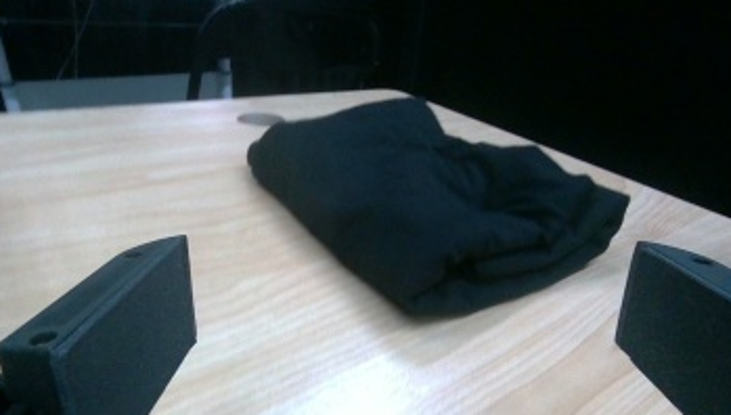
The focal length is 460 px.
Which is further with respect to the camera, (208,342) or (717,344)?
(208,342)

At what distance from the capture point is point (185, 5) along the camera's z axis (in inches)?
71.76

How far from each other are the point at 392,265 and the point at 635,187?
1.005ft

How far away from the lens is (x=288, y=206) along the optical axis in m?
0.303

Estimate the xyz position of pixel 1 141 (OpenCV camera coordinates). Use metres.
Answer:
(-0.292, -0.053, 0.358)

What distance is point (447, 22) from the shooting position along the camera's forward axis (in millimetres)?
1400

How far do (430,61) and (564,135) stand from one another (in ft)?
1.862

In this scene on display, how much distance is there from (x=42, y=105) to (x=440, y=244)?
72.87 inches

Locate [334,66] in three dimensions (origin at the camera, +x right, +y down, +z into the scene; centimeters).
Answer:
(-6.8, -30.7, 99.4)

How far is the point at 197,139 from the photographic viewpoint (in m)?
0.407

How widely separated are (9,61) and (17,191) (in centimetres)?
167.4

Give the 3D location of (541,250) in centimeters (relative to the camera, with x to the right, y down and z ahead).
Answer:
(9.6, 2.4, 25.0)

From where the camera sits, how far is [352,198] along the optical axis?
0.843 feet

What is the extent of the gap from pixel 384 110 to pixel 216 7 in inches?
21.78

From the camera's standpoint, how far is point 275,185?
1.019ft

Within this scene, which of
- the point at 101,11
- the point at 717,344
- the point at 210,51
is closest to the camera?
the point at 717,344

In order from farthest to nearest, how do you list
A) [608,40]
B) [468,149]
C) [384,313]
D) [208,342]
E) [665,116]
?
[608,40] > [665,116] > [468,149] > [384,313] > [208,342]

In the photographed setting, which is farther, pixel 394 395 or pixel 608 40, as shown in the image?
pixel 608 40

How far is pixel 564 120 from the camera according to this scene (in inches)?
42.52

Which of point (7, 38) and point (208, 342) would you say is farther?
point (7, 38)

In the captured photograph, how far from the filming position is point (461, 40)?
1350mm

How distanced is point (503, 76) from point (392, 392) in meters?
1.185

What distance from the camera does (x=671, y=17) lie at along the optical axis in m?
0.860
